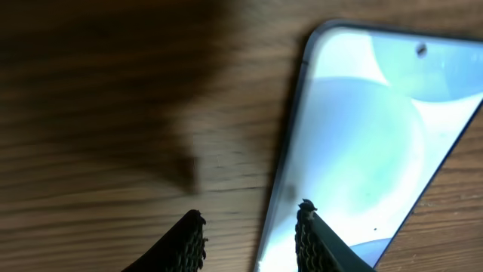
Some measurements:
Find: distance between gripper tips and the phone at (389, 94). [centimetres] Number only.
7.5

